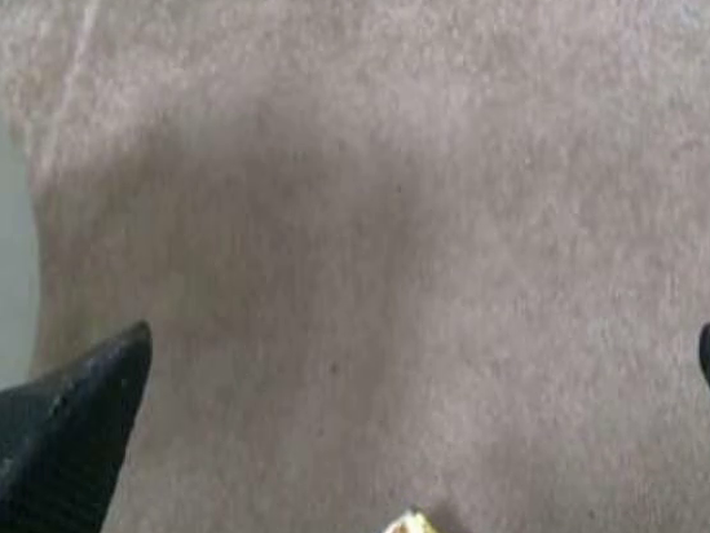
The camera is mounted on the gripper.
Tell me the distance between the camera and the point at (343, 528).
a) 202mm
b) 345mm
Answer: b
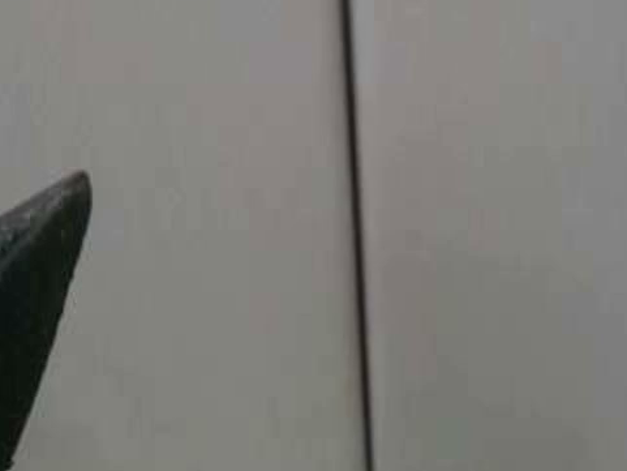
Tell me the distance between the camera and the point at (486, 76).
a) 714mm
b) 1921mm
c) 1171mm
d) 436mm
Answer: d
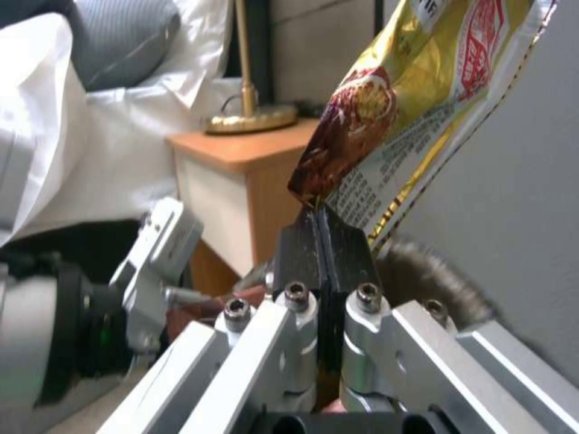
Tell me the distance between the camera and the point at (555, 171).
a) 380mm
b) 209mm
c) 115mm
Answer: a
